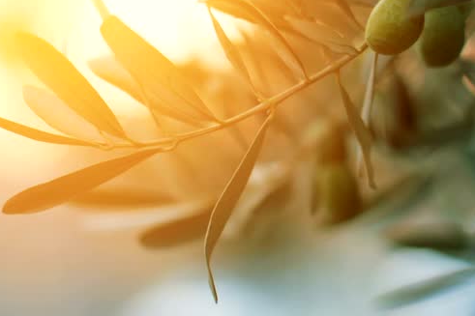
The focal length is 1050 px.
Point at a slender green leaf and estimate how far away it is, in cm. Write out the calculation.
Position in the image: (230, 199)
Edges: (211, 292), (271, 114)
Size in the image = √((271 − 211)² + (292 − 114)²) = 188 px
True size ≈ 6.0 cm
Distance = focal length × true size ÷ size in the image = 1050 × 6.0 ÷ 188 = 33.5 cm
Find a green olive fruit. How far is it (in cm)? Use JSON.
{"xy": [393, 25], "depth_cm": 32.2}
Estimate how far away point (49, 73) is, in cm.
33.5
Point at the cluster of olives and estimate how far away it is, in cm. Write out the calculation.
Position in the image: (416, 28)
Edges: (368, 20), (465, 40)
Size in the image = √((465 − 368)² + (40 − 20)²) = 99 px
True size ≈ 3.1 cm
Distance = focal length × true size ÷ size in the image = 1050 × 3.1 ÷ 99 = 32.9 cm
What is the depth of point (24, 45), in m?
0.332
